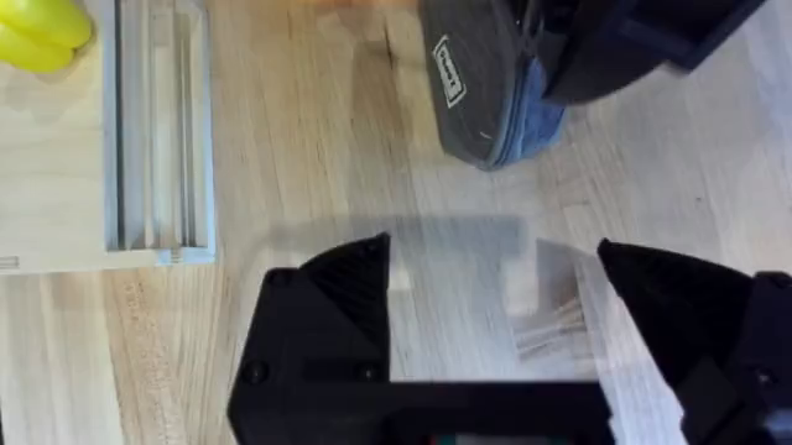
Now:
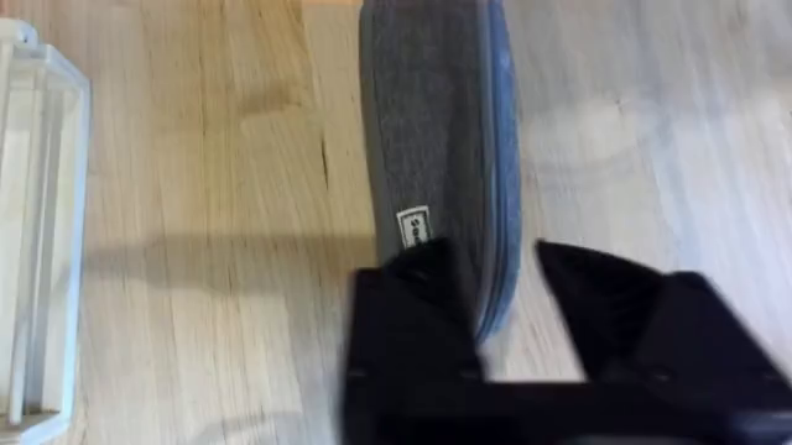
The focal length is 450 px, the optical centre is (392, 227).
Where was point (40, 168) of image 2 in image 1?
[178, 72]
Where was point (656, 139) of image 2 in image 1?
out of view
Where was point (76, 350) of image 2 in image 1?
[214, 208]
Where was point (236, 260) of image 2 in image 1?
[322, 135]
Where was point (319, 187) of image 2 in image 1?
[385, 69]
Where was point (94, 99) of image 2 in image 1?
[210, 20]
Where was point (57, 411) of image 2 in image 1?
[205, 246]
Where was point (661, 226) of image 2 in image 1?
[746, 73]
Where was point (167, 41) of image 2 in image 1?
out of view
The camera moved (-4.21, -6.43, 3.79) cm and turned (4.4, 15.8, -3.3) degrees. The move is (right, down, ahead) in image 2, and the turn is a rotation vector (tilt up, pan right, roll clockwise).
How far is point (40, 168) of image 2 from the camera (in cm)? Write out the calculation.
Same point in image 1: (178, 72)
Lens distortion: small
Without the rotation = (178, 72) rotated by (-4.4, -15.8, 3.3) degrees = (18, 66)
Disparity in y = 66 - 168 = -102 px
Pixels from centre = 66 - 227 = -161 px
Depth = (focal length * move down - pixels from centre * move ahead) / disparity = (450 * (-6.43) - (-161) * 3.79) / (-102) = (-2893.5 - (-610.19)) / (-102) = -2283.31 / (-102) = 22.4 cm
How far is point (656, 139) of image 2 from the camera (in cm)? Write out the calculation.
Same point in image 1: out of view, so can't triangulate
Depth ~ 32.4 cm
